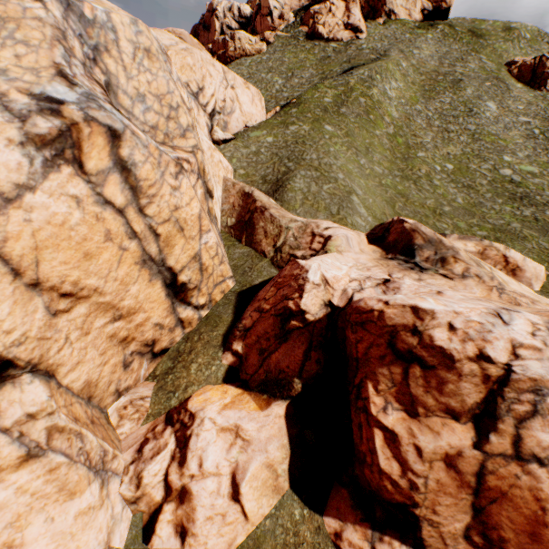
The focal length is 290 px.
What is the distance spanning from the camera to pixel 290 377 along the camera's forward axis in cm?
1286

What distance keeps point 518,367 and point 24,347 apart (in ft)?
51.7

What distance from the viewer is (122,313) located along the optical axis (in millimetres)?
12296

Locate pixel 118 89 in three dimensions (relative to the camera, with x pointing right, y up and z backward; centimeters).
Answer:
(-641, 758, -1209)

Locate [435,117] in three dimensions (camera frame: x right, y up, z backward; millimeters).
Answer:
(22309, 21745, -40797)

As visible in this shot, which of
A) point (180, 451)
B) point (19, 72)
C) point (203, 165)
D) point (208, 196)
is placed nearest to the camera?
point (19, 72)

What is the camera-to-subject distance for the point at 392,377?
1080 cm

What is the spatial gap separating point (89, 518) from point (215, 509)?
13.2 ft

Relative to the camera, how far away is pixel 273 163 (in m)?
28.4

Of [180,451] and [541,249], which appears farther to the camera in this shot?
[541,249]

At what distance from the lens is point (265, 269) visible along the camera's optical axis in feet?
67.1

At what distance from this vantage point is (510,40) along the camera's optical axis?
59.3m

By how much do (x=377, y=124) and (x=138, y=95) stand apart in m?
31.9

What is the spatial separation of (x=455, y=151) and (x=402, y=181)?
1149 cm

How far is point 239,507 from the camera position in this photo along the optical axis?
1024 centimetres

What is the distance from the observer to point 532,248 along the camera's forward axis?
2330 cm

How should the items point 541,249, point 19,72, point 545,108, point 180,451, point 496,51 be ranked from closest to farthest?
point 19,72, point 180,451, point 541,249, point 545,108, point 496,51

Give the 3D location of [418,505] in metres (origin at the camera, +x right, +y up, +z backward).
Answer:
(4.60, -7.40, -9.10)

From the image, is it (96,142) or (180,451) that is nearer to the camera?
(96,142)

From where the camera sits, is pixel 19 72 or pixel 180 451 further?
pixel 180 451

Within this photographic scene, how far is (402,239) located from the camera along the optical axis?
68.0ft

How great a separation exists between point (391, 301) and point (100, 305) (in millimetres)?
11297

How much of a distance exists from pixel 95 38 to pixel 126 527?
1810 cm
